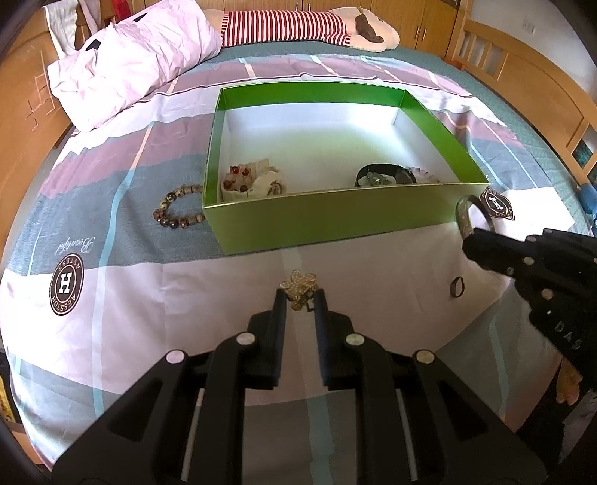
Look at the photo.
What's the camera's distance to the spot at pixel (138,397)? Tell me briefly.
Measured from the camera, the spot at pixel (138,397) is 45 millimetres away.

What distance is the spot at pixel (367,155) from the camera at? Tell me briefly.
From the lens, the spot at pixel (367,155) is about 286 millimetres away.

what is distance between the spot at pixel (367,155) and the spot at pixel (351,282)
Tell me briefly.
distance from the spot at pixel (367,155) to the spot at pixel (351,282) is roughly 182 millimetres

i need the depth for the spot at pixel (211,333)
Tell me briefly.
The depth of the spot at pixel (211,333) is 170 millimetres.

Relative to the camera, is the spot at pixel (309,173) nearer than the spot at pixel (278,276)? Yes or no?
no

